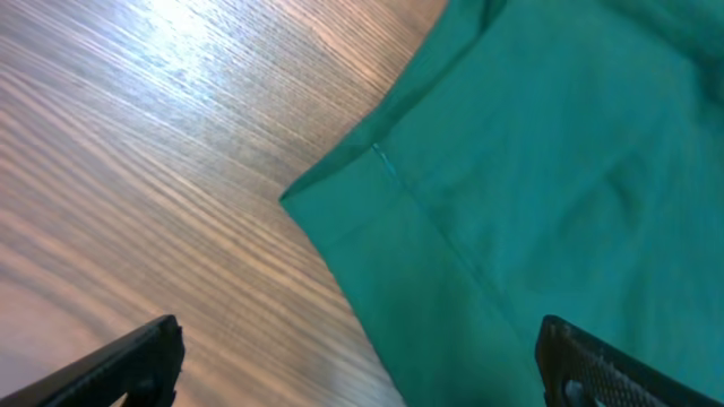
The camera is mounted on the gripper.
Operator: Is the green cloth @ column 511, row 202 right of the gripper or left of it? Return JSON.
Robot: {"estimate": "right"}
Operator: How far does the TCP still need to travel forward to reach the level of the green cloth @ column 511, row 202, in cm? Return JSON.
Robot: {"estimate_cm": 17.4}
